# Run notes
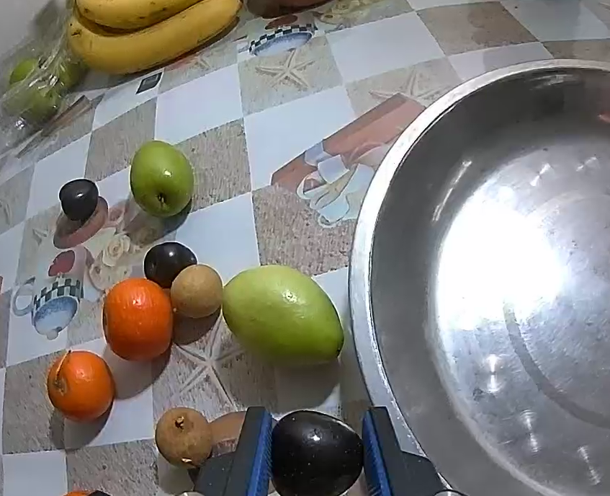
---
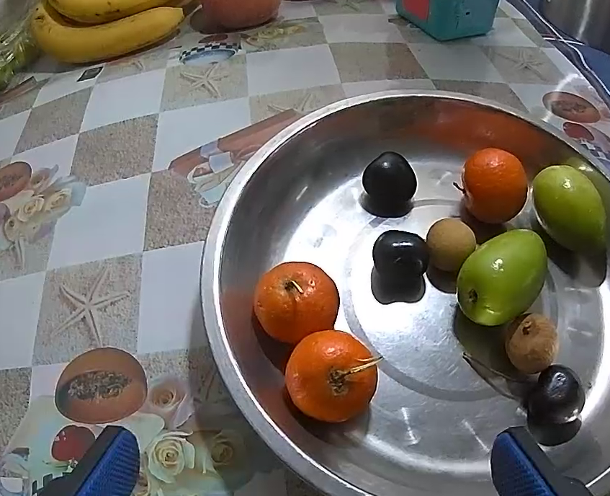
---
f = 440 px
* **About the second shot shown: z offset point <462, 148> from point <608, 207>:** 4.7 cm
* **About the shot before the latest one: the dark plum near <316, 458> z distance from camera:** 10.6 cm
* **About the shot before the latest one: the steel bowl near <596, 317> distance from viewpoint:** 15.8 cm
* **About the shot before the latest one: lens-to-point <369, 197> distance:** 17.9 cm
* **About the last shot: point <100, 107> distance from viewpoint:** 31.8 cm
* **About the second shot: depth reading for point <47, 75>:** 37.7 cm
